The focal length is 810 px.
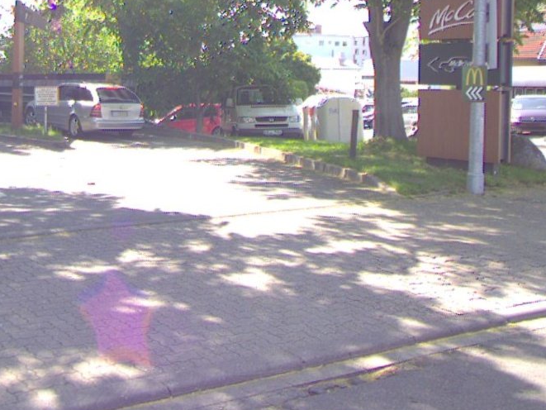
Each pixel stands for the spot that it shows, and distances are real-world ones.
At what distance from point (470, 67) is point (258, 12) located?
12.4m

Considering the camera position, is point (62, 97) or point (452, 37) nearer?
point (452, 37)

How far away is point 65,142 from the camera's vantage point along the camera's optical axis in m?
17.9

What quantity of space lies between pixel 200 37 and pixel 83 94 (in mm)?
4300

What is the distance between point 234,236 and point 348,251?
108 centimetres

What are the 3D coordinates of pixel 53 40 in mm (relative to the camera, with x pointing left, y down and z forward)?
(7966, -5765, 28825)

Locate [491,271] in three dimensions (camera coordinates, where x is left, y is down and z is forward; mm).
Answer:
(-1794, 515, 7672)

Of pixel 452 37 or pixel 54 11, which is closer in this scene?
pixel 452 37

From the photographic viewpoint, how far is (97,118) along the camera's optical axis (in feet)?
64.5

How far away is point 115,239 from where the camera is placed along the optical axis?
7605mm

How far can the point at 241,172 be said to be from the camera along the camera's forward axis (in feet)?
43.1

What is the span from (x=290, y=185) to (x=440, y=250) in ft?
12.2

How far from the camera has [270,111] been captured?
74.3 ft

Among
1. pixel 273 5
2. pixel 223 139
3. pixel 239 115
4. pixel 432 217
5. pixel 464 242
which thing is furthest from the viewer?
pixel 273 5

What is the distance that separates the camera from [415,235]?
8760 mm

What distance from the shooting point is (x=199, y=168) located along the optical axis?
44.7 ft

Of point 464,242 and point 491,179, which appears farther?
point 491,179

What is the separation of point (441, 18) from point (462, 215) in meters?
4.89

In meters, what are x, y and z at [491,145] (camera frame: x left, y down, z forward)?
(-3.29, -0.93, 13.71)

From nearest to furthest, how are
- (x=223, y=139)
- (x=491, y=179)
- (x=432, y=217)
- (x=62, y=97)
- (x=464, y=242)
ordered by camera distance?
(x=464, y=242)
(x=432, y=217)
(x=491, y=179)
(x=223, y=139)
(x=62, y=97)

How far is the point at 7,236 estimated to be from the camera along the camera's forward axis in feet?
24.3

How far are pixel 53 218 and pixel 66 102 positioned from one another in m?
12.9

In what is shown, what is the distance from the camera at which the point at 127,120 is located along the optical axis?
2016 centimetres
